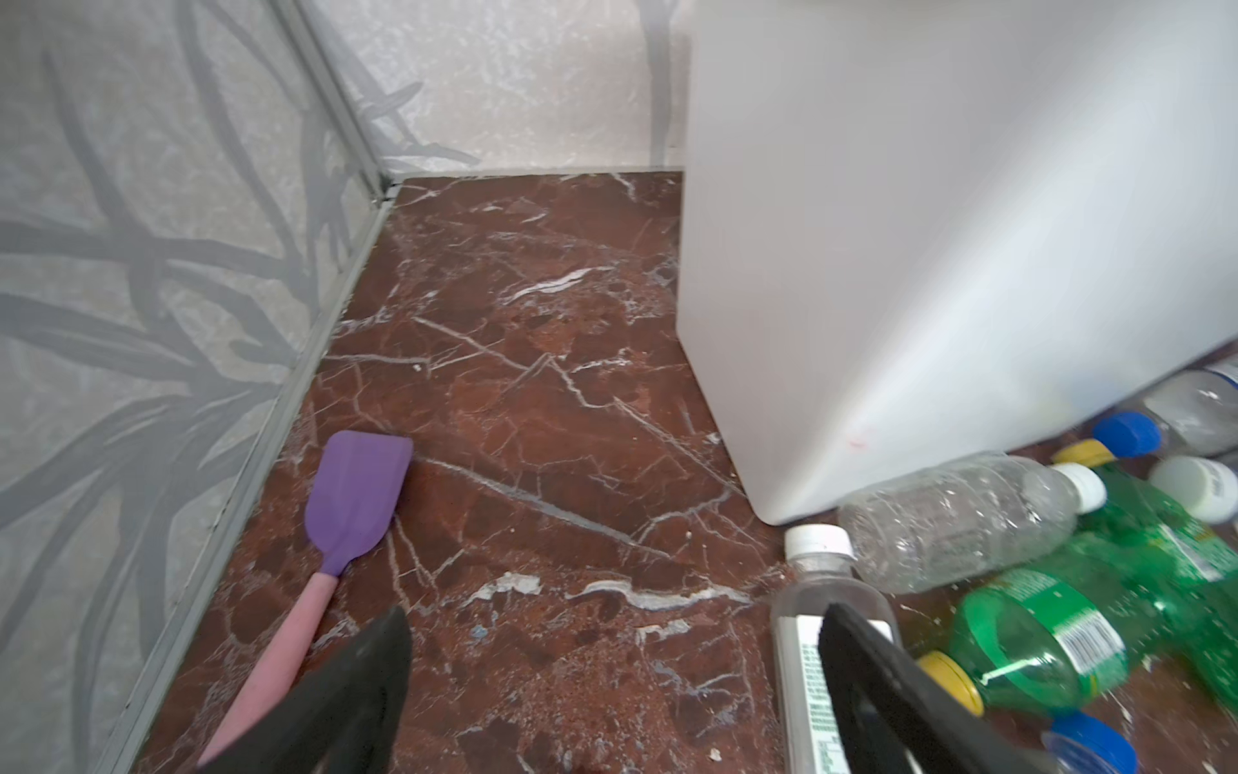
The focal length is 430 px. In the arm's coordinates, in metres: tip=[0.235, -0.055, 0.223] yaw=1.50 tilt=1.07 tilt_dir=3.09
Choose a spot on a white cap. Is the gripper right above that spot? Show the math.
White cap: at (1090, 487)
Spot straight below the gripper: (621, 682)
Gap right in the picture ≈ 0.308 m
Gap up in the picture ≈ 0.095 m
Picture right, in the arm's axes = (cos(yaw), sin(yaw)) = (cos(1.50), sin(1.50)) = (0.071, 0.997)
Picture up, in the arm's axes = (-sin(yaw), cos(yaw)) = (-0.997, 0.071)
Move = gap right × picture right + gap up × picture up = 0.308 × (0.071, 0.997) + 0.095 × (-0.997, 0.071) = (-0.073, 0.314) m
Target = tip + move = (0.235, -0.055) + (-0.073, 0.314) = (0.162, 0.259) m
Distance to move = √((-0.073)² + 0.314²) = 0.322 m
Lined up (within 0.02 m)? 0.322 ≥ 0.02, so no
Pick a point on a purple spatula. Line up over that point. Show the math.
Purple spatula: at (363, 466)
Spot straight below the gripper: (621, 682)
Gap right in the picture ≈ -0.198 m
Gap up in the picture ≈ 0.132 m
Picture right, in the arm's axes = (cos(yaw), sin(yaw)) = (cos(1.50), sin(1.50)) = (0.071, 0.997)
Picture up, in the arm's axes = (-sin(yaw), cos(yaw)) = (-0.997, 0.071)
Move = gap right × picture right + gap up × picture up = -0.198 × (0.071, 0.997) + 0.132 × (-0.997, 0.071) = (-0.146, -0.188) m
Target = tip + move = (0.235, -0.055) + (-0.146, -0.188) = (0.089, -0.243) m
Distance to move = √((-0.146)² + (-0.188)²) = 0.238 m
Lined up before moving (within 0.02 m)? 0.238 ≥ 0.02, so no
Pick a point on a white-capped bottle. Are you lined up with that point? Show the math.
White-capped bottle: at (819, 544)
Spot straight below the gripper: (621, 682)
Gap right in the picture ≈ 0.128 m
Gap up in the picture ≈ 0.067 m
Picture right, in the arm's axes = (cos(yaw), sin(yaw)) = (cos(1.50), sin(1.50)) = (0.071, 0.997)
Picture up, in the arm's axes = (-sin(yaw), cos(yaw)) = (-0.997, 0.071)
Move = gap right × picture right + gap up × picture up = 0.128 × (0.071, 0.997) + 0.067 × (-0.997, 0.071) = (-0.058, 0.132) m
Target = tip + move = (0.235, -0.055) + (-0.058, 0.132) = (0.177, 0.077) m
Distance to move = √((-0.058)² + 0.132²) = 0.144 m
Lined up (within 0.02 m)? 0.144 ≥ 0.02, so no
